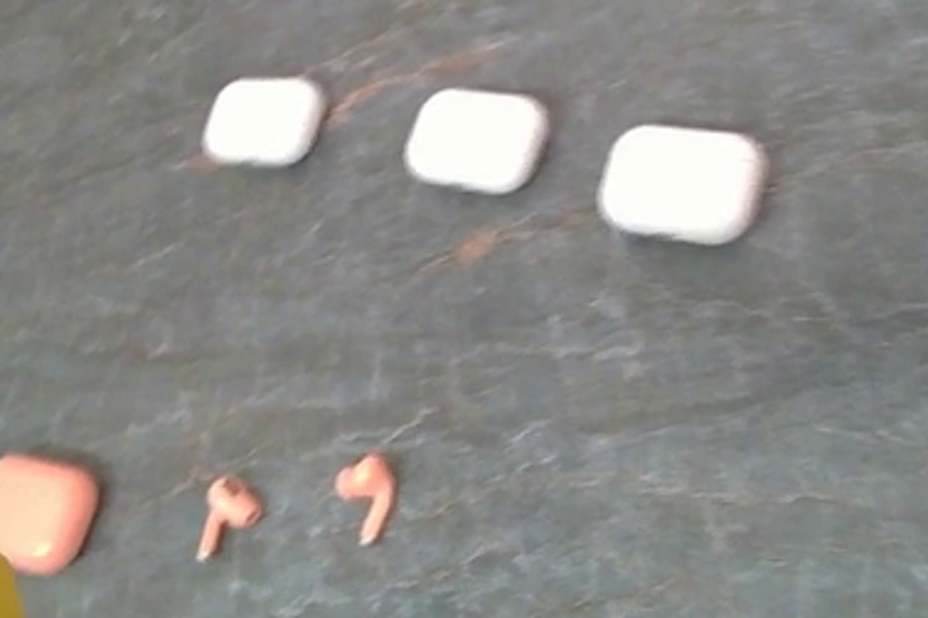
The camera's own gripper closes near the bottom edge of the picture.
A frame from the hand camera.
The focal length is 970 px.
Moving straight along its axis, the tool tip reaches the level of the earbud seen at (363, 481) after nine inches.
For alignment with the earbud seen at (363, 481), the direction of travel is left.
